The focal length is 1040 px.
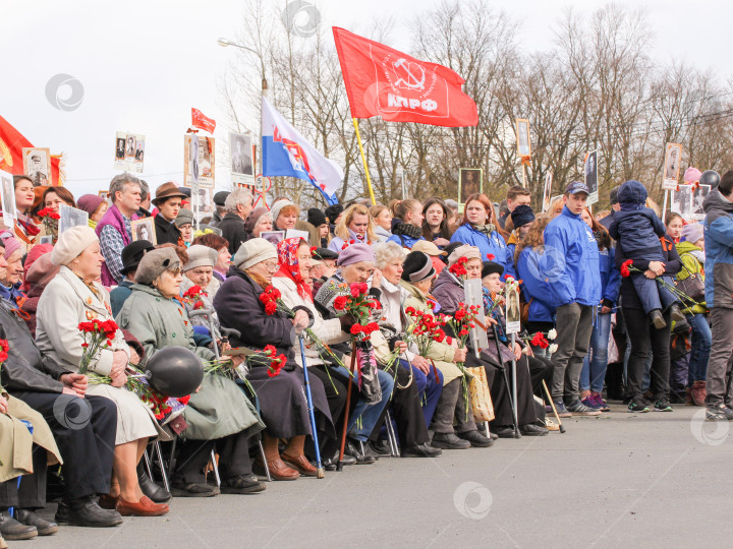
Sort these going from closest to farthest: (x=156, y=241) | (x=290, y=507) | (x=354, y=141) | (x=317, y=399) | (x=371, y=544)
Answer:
(x=371, y=544) → (x=290, y=507) → (x=317, y=399) → (x=156, y=241) → (x=354, y=141)

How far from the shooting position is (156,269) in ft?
24.0

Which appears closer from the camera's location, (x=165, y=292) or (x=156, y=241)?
(x=165, y=292)

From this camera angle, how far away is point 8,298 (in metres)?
7.44

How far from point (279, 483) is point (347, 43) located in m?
8.10

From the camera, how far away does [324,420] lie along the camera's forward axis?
8149mm

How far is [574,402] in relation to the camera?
11.8 metres

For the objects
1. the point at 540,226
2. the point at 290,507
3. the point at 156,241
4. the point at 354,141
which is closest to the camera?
the point at 290,507

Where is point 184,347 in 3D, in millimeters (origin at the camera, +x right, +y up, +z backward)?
(-1270, -509, -7247)

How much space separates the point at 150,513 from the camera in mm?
6345

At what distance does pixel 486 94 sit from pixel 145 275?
1363 inches

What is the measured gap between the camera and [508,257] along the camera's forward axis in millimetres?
12006

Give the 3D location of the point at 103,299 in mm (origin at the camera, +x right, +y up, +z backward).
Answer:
(-1750, -166, -6896)

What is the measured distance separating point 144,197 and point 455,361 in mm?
4267

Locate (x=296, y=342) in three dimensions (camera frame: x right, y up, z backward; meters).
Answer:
(-0.54, -0.53, -8.05)

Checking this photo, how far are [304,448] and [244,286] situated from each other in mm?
1402

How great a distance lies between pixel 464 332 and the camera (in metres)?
9.69

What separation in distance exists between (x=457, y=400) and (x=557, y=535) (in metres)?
3.97

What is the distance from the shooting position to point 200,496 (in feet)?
23.3

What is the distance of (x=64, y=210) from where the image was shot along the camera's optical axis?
8.39m

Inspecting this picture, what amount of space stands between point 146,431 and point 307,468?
1838 millimetres

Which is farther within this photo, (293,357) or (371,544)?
(293,357)
